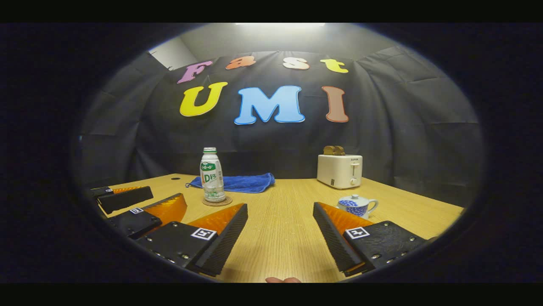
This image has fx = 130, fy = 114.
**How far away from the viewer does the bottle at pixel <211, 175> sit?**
32.6 cm.

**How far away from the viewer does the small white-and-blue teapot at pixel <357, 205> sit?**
18.5 cm.

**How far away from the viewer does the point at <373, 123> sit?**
59.3 cm.

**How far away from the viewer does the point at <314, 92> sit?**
61.1 cm.

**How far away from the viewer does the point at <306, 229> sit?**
21.0 cm.

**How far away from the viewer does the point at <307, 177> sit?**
66.8 cm.

